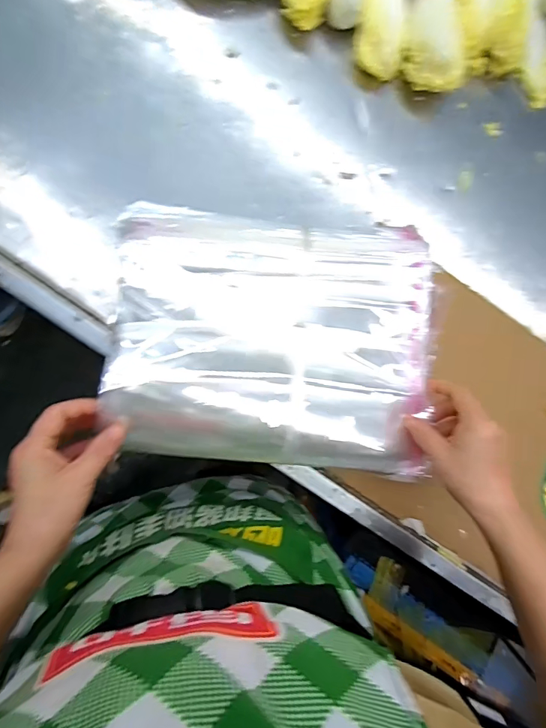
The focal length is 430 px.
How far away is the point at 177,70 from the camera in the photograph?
0.46 m

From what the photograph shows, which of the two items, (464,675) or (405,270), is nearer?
(405,270)

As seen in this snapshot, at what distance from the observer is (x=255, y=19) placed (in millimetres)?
470

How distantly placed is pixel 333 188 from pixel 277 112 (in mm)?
105

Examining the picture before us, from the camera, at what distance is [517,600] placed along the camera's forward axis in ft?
1.08

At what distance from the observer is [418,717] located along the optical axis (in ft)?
0.64

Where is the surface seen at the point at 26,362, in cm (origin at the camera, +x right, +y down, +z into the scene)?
(-70.9, -0.5, 122.8)

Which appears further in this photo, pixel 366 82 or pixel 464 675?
pixel 464 675

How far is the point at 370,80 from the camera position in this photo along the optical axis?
1.591ft

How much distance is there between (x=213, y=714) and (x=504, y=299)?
1.692ft

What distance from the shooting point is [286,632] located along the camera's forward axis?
23.2 cm

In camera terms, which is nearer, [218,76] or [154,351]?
[154,351]

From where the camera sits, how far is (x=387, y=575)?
71.6 cm

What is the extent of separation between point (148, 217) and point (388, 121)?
301mm

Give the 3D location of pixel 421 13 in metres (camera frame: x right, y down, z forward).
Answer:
(0.161, -0.380, 0.464)

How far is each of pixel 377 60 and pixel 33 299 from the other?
446mm

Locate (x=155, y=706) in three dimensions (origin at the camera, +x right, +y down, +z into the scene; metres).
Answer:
(-0.049, 0.144, 0.179)

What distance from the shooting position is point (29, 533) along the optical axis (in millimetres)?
306

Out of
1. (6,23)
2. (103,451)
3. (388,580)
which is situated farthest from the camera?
(388,580)

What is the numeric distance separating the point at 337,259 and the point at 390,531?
295mm

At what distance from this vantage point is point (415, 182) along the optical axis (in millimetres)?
505

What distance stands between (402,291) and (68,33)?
43.2cm

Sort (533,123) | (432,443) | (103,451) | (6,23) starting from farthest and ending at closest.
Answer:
1. (533,123)
2. (6,23)
3. (432,443)
4. (103,451)
